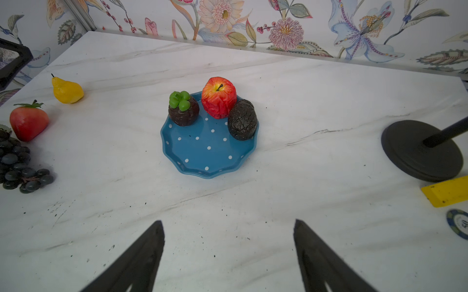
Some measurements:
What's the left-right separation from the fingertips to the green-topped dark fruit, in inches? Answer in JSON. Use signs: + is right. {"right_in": -3.5}
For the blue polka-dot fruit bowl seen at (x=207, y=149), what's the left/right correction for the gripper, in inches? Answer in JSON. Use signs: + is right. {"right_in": -1.7}
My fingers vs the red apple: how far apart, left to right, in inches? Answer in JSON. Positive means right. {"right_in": -0.8}
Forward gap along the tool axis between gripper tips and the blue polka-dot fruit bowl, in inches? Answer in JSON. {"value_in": 8.6}
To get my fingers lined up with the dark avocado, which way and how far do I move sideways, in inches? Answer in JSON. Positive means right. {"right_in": 0.8}
